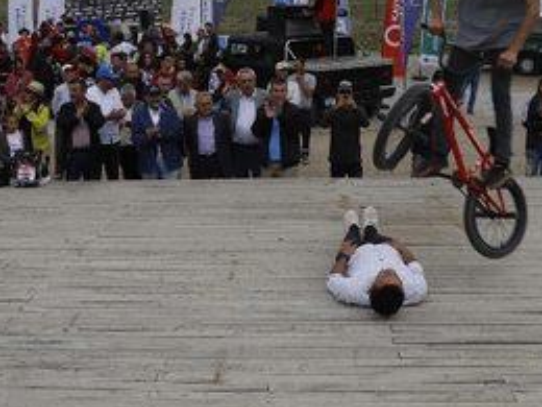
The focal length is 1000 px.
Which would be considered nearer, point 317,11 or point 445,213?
point 445,213

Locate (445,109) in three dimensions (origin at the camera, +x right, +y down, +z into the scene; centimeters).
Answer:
(124, -67, 723)

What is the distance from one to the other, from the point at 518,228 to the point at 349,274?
1.54 m

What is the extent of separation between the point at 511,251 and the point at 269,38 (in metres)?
15.6

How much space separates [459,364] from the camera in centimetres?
580

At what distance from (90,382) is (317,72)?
17.5 m

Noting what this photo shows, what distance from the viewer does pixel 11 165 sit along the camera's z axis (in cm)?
1125

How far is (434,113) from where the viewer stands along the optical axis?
7.27 m

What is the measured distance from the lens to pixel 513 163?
60.5ft

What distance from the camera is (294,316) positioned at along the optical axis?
6.59m

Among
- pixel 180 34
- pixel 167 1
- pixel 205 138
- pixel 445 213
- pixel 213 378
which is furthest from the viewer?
pixel 167 1

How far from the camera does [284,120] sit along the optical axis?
12.3 meters

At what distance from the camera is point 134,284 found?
729 centimetres

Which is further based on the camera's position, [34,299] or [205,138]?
[205,138]

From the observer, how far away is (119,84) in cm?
1464

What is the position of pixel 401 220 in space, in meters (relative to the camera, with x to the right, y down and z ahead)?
(1.20, 0.15, 9.29)

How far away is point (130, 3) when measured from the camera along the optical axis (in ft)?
117

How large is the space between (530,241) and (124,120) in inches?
228

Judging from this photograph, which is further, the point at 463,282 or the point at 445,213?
the point at 445,213

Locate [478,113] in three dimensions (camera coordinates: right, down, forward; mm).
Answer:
(4987, -2165, 24368)

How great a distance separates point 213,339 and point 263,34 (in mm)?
17749

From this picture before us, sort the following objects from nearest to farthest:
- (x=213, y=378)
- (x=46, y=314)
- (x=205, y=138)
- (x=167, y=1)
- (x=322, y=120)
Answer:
(x=213, y=378) < (x=46, y=314) < (x=205, y=138) < (x=322, y=120) < (x=167, y=1)

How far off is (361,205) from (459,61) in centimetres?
260
